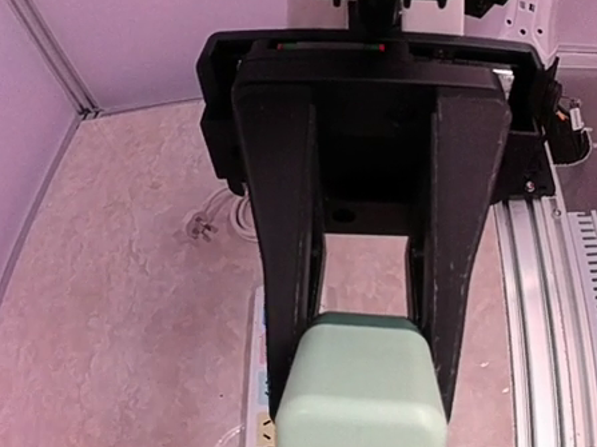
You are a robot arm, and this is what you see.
Which has the larger distance to the camera, the spot at pixel (541, 192) or the spot at pixel (541, 356)?
the spot at pixel (541, 192)

Depth of the spot at pixel (96, 342) from the viewer? A rough figure will do.
~55 cm

Checking: how far is the spot at pixel (170, 102) from my camera right now? A rough figure will do.
~87 cm

Estimate the camera's range to the spot at pixel (286, 346). A rough figure will do.
~9 cm

what depth is the spot at pixel (566, 56) at
A rough figure will do.
~64 cm

how far is the spot at pixel (541, 192) from the spot at pixel (566, 56) in real life
A rough figure will do.
~31 cm

Looking at this photo, what's the depth of the spot at pixel (80, 260)? A rough figure will do.
~63 cm

